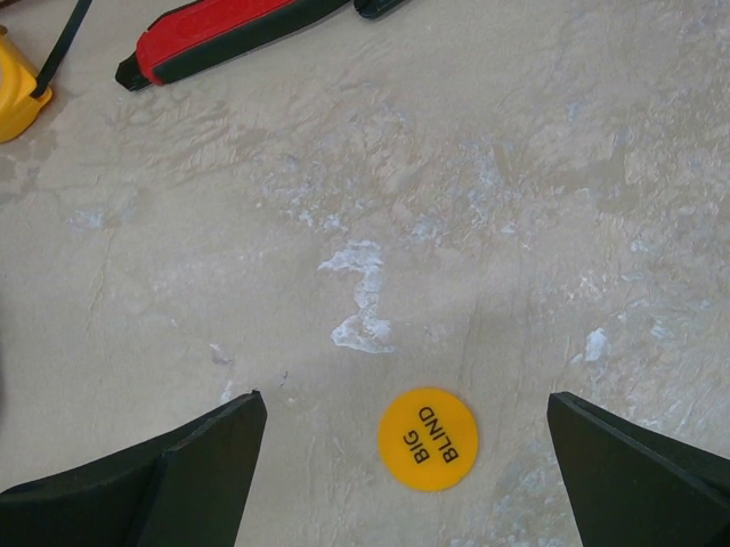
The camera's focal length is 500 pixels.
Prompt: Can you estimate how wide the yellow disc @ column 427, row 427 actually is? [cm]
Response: 4.9 centimeters

